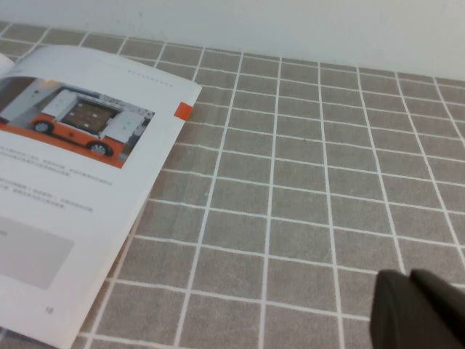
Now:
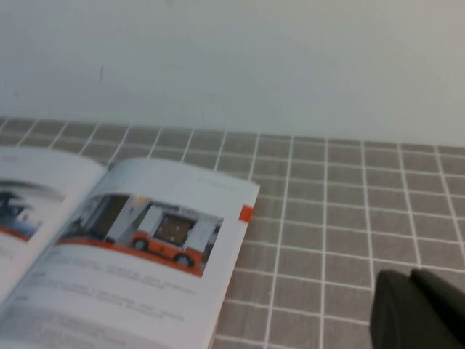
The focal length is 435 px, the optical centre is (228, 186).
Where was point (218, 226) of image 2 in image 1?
[147, 119]
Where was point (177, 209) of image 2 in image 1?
[97, 96]
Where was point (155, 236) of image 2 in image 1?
[63, 121]
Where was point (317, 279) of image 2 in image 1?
[264, 183]
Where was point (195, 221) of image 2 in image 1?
[118, 111]
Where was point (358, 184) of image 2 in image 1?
[313, 99]
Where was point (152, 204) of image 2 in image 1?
[65, 89]
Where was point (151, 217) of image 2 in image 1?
[61, 101]
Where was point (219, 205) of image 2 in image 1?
[150, 99]
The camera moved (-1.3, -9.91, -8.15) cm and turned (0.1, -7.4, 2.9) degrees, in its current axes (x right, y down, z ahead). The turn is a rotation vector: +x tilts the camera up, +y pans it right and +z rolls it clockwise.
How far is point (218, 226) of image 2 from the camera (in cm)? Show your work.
In image 1: (147, 119)
Lens distortion: small
With the camera's turn undone = (147, 119) rotated by (-0.1, 7.4, -2.9) degrees = (201, 124)
Parallax in y = 124 − 226 = -102 px
Pixels from centre = 124 − 186 = -62 px
Depth = (focal length × move down − pixels from centre × move ahead) / parallax = (435 × (-9.91) − (-62) × (-8.15)) / (-102) = (-4310.85 − 505.3) / (-102) = -4816.15 / (-102) = 47.2 cm
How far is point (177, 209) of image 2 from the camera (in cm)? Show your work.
In image 1: (97, 96)
Lens distortion: small
With the camera's turn undone = (97, 96) rotated by (-0.1, 7.4, -2.9) degrees = (152, 105)
Parallax in y = 105 − 209 = -104 px
Pixels from centre = 105 − 186 = -81 px
Depth = (focal length × move down − pixels from centre × move ahead) / parallax = (435 × (-9.91) − (-81) × (-8.15)) / (-104) = (-4310.85 − 660.15) / (-104) = -4971 / (-104) = 47.8 cm
